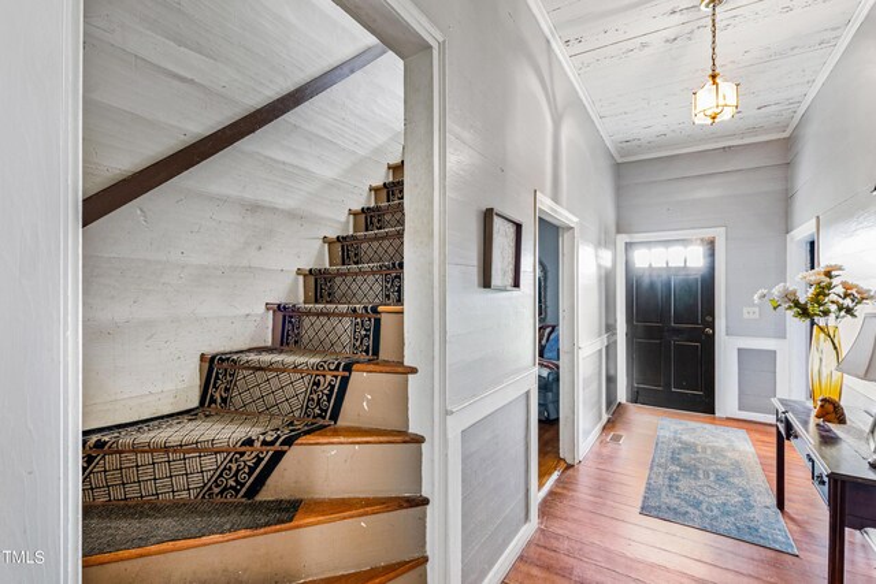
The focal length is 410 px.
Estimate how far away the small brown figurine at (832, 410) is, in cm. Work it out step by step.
Endpoints: (814, 416), (846, 416)
Actual size ≈ 15.3 cm
Apparent size = 846 − 814 = 32 px
Depth = focal length × actual size / apparent size = 410 × 15.3 / 32 = 196.0 cm
